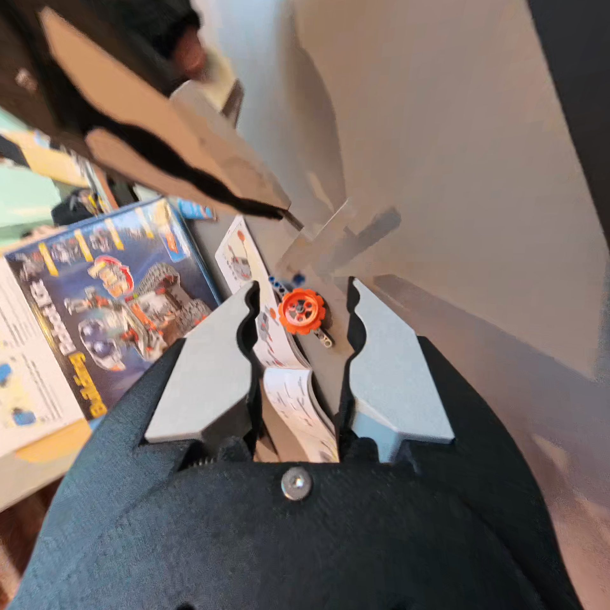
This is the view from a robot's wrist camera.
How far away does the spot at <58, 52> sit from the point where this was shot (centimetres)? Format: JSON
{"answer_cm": 9.2}
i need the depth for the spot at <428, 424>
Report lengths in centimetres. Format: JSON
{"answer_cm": 6.4}
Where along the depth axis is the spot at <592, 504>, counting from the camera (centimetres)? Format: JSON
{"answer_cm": 11.8}
